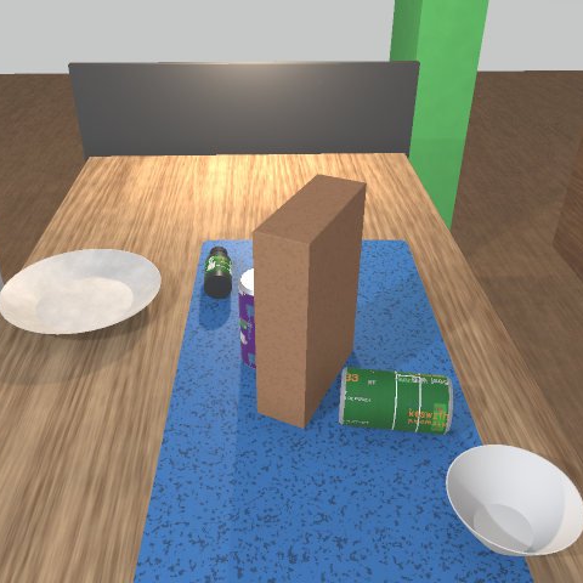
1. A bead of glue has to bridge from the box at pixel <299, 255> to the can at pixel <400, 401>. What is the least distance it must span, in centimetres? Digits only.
2.0
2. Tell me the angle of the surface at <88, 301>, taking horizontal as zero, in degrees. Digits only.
0
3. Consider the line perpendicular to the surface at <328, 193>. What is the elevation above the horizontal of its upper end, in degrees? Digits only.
90
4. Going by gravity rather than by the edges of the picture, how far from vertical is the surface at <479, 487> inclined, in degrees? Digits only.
34
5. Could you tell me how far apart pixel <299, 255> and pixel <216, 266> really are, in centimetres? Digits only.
36.2
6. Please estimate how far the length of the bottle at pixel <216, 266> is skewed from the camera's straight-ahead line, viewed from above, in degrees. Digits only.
5
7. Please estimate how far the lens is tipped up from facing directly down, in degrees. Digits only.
57
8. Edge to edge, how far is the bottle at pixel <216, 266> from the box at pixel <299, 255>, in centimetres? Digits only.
15.2
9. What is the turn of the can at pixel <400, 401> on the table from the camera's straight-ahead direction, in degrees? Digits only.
83
